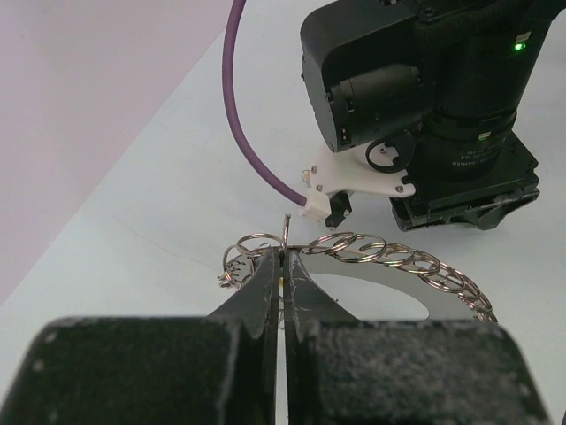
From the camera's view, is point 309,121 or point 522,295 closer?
point 522,295

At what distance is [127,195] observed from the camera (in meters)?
0.584

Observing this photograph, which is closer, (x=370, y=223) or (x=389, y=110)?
(x=389, y=110)

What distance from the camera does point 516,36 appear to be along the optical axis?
6.21 inches

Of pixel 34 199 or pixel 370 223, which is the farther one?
pixel 34 199

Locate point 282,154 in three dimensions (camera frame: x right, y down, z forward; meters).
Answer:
(-0.005, -0.086, 0.493)

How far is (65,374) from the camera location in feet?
0.103

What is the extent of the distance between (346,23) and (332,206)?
0.135 meters

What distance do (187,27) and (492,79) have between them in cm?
64.2

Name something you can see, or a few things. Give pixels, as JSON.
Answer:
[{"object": "looped metal keyring", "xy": [389, 251]}]

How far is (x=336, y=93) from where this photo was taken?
0.549 feet

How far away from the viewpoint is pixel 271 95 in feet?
1.862

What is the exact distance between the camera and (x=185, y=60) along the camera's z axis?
26.84 inches

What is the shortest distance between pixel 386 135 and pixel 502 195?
0.386 ft

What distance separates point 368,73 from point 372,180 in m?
0.093

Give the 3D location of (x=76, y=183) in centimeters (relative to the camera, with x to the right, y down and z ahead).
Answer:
(-36.6, -5.5, 59.8)

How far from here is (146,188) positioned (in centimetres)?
57.4

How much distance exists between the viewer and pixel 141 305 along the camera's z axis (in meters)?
0.457
